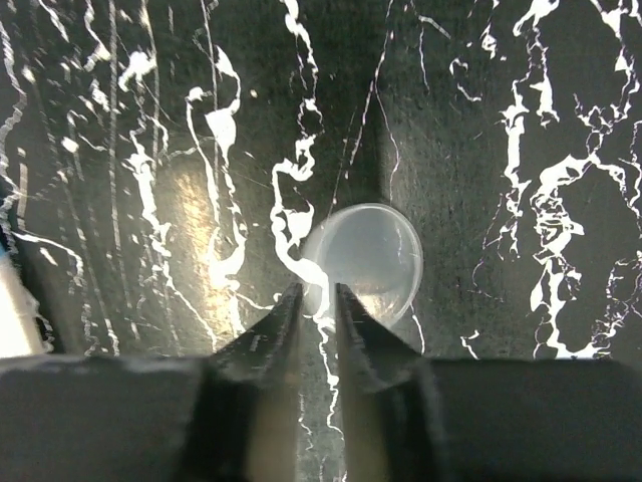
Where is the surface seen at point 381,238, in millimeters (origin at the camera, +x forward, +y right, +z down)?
(210, 30, -4)

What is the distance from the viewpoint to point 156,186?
205 millimetres

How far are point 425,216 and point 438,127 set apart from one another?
4.5 cm

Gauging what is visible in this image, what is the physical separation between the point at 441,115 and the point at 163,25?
140 mm

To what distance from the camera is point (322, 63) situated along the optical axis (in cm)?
18.7

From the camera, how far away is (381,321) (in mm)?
223

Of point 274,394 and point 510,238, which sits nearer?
point 274,394

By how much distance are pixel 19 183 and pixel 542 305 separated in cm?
29.2

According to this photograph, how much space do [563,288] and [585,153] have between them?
73 millimetres

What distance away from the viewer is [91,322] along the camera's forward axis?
0.750 feet

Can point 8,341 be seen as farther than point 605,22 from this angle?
Yes

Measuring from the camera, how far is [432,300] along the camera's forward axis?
220 millimetres

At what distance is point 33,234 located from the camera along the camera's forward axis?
21.4 cm

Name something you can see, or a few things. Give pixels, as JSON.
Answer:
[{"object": "clear round cap", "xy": [372, 258]}]

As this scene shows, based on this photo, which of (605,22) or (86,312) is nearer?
(605,22)

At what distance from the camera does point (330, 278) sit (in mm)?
218

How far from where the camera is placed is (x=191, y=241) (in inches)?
8.40

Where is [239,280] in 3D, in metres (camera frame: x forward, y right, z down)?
(0.219, -0.048, 0.020)
